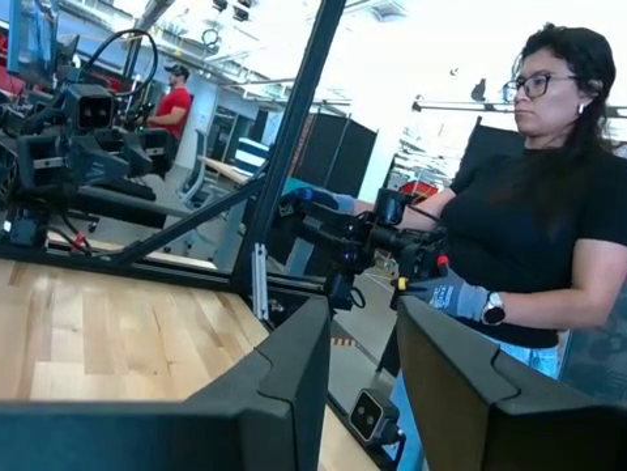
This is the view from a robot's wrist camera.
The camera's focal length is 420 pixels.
Input: Is the point at [508, 275] in front of the point at [273, 389], as seen from the camera?
[A] No
[B] Yes
Output: A
Input: Using depth, how far is the point at [611, 212] from the point at [593, 319]?
[A] 56.9 centimetres
[B] 34.7 centimetres
[C] 21.2 centimetres
Output: C
Input: How far away from the viewer does the point at [611, 212] sit?
[A] 43.1 centimetres
[B] 80.3 centimetres
Output: B
Input: Compute the norm of the vector from the point at [508, 275] to the point at [504, 136].
[A] 209.4 centimetres
[B] 359.8 centimetres
Output: A
Input: How do the point at [504, 136] and the point at [278, 170] compare, which is closer to the camera?
[A] the point at [278, 170]
[B] the point at [504, 136]
Output: A
Input: Work out how far the point at [596, 255] is from the point at [278, 170].
[A] 63.7 centimetres
[B] 42.0 centimetres
Output: A
Input: I want to know how far the point at [596, 255] is from the camera.
[A] 52.1 centimetres
[B] 79.6 centimetres
Output: B
Input: Are the camera and the point at [593, 319] separated by more than 200 centimetres?
[A] Yes
[B] No
Output: B
